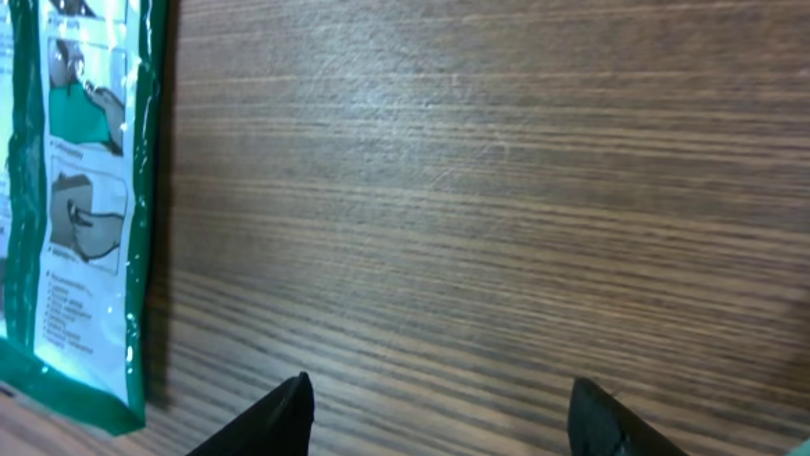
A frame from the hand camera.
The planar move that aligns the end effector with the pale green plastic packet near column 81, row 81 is one hundred thirty-nine millimetres to the left and fifty-three millimetres up.
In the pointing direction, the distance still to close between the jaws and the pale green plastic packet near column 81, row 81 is one hundred eight millimetres.
